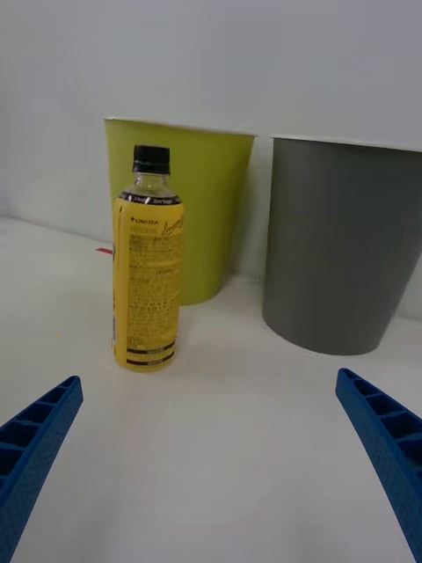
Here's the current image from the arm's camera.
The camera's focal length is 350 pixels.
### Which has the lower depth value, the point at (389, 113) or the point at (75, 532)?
The point at (75, 532)

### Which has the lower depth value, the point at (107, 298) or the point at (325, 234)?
The point at (325, 234)

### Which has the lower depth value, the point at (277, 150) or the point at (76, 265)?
The point at (277, 150)

